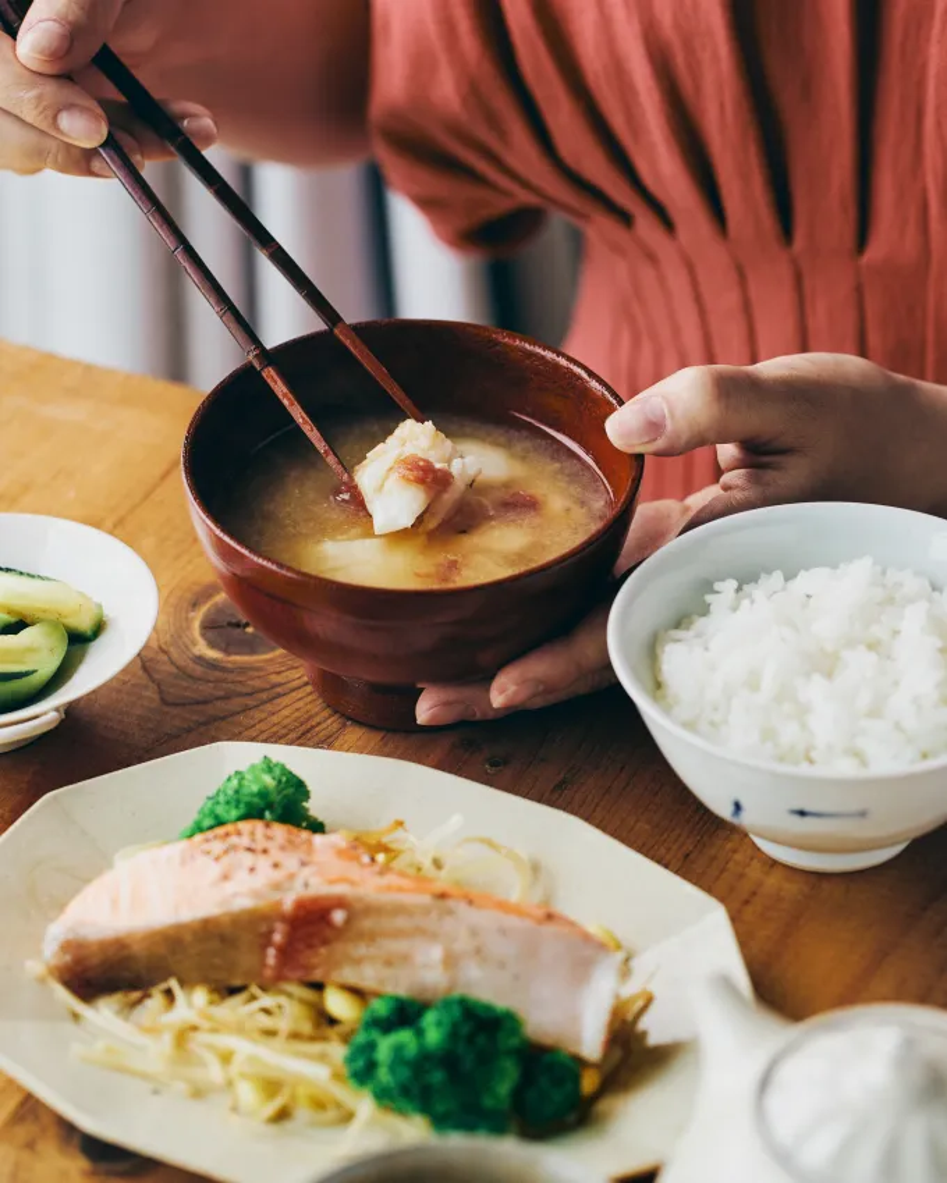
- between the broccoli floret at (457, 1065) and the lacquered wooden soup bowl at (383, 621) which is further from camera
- The lacquered wooden soup bowl.
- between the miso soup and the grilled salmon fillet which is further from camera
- The miso soup.
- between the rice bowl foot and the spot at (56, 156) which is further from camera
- The spot at (56, 156).
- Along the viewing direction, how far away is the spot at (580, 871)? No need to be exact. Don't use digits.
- Fifty-two centimetres.
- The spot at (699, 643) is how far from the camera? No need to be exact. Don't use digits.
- Fifty-four centimetres.
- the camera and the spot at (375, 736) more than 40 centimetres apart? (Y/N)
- Y.
